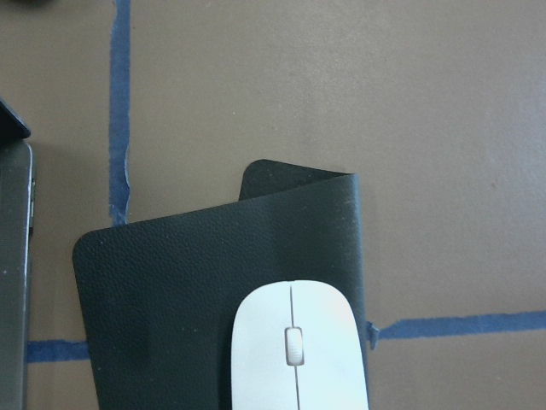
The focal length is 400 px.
The spot at (345, 131) from the spot at (328, 44), distance?
Options: 0.05 m | 0.03 m
-> 0.05 m
So is the spot at (40, 309) further from the camera than 0.081 m, would you say?
Options: Yes | No
-> Yes
camera to the spot at (235, 190) distance pls
Options: 0.12 m | 0.20 m | 0.07 m
-> 0.20 m
camera to the spot at (225, 85) distance pls
Options: 0.21 m | 0.14 m
-> 0.21 m
